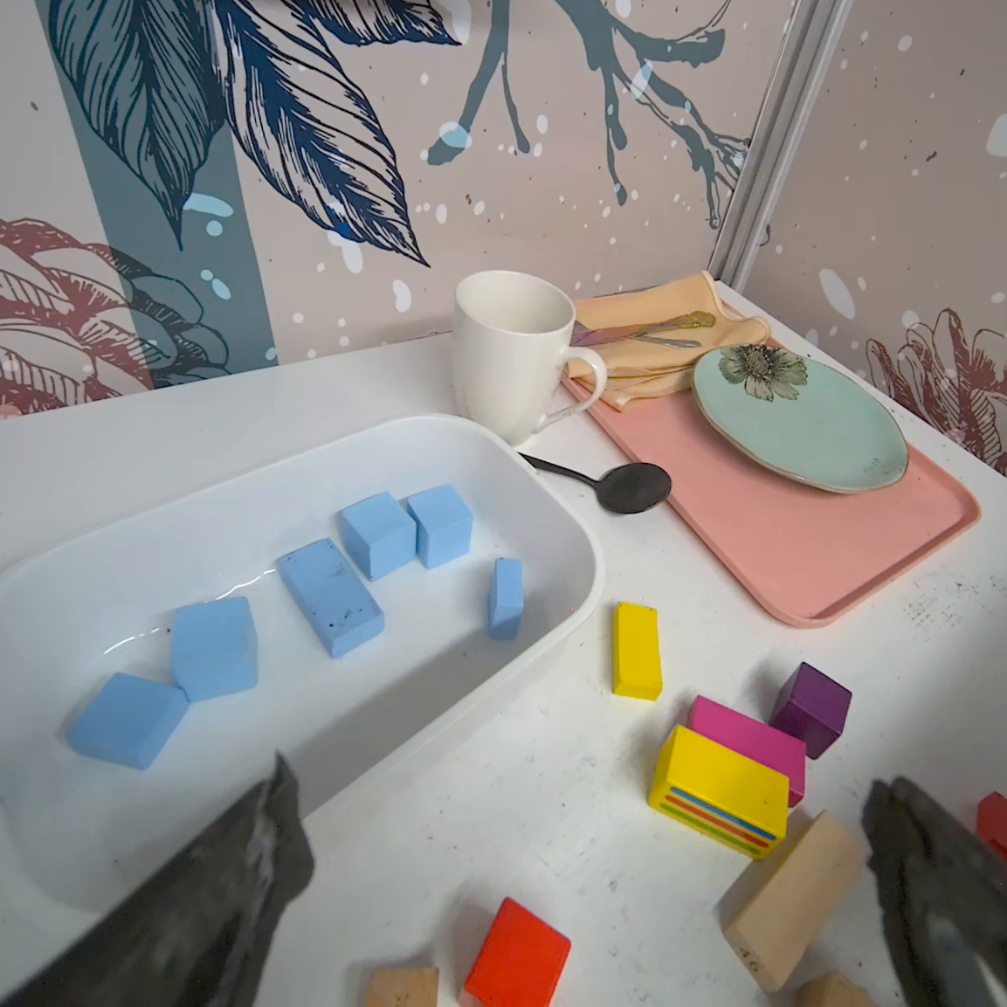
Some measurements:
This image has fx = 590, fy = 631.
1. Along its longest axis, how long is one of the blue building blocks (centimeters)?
around 6.3 centimeters
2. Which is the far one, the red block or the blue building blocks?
the blue building blocks
